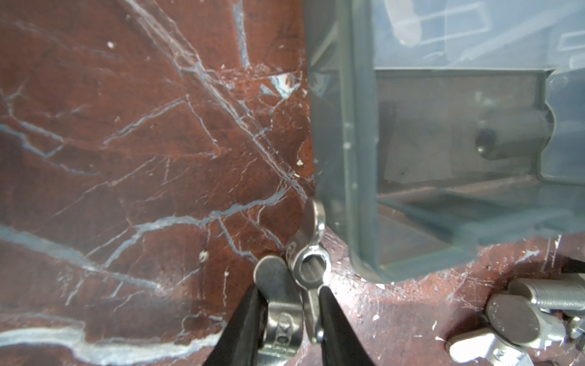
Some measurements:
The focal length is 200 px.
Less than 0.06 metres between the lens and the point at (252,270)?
nope
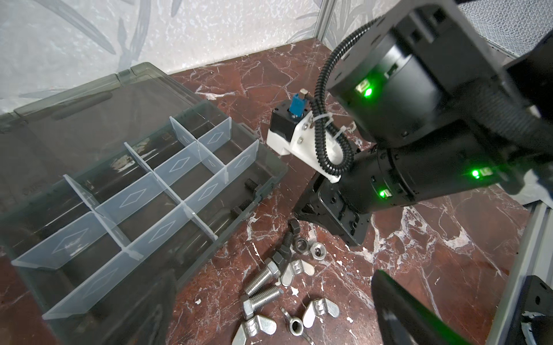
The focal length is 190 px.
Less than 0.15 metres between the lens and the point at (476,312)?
nope
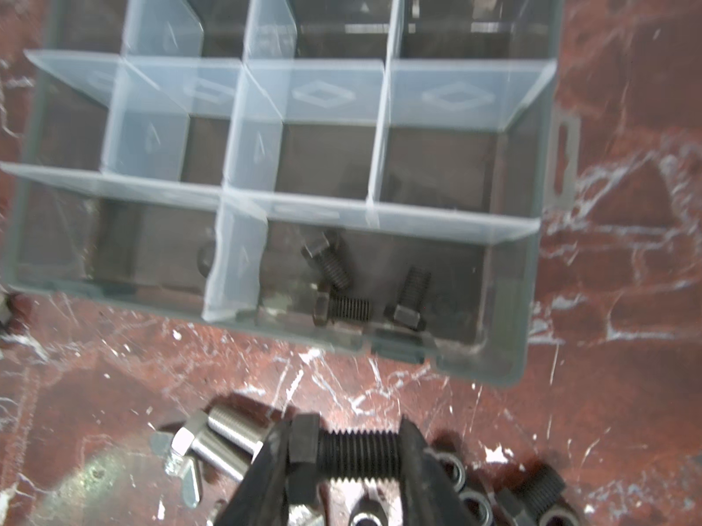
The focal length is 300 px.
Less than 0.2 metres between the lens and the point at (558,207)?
yep
